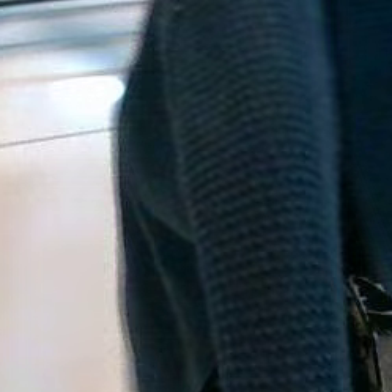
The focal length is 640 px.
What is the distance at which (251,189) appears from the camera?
0.222ft

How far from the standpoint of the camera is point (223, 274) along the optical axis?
0.068m

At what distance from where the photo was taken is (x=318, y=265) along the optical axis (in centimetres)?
6.7

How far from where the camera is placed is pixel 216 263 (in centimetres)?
6.9

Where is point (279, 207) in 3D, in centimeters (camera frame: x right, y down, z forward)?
(0.9, 0.1, 6.7)

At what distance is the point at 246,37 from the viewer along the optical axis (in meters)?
0.074

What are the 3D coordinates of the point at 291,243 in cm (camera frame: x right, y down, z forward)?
(1.0, 0.5, 6.6)

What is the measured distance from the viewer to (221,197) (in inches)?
2.73

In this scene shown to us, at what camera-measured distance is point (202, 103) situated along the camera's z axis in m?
0.074

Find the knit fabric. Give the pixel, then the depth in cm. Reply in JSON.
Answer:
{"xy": [271, 243], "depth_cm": 6.6}

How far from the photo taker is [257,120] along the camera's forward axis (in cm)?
6.9
